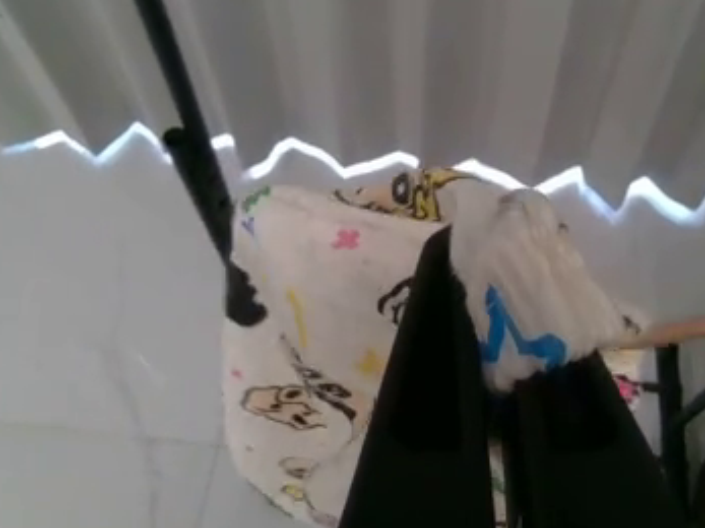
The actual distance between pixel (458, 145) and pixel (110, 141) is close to 0.79 meters.
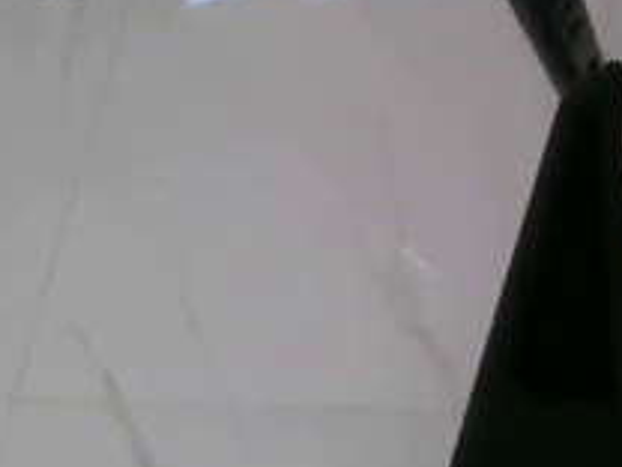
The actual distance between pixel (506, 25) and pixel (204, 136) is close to 0.47 meters.
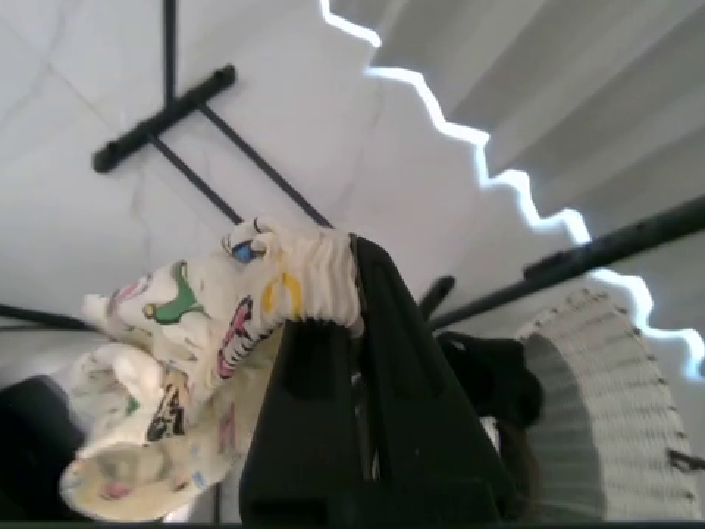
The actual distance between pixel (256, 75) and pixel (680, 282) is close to 1.15 meters.
